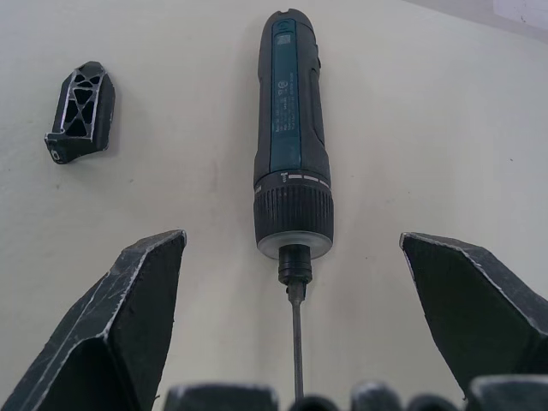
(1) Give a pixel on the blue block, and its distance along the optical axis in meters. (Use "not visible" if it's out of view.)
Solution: not visible
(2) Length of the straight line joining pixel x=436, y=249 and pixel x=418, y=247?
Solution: Approx. 0.009m.
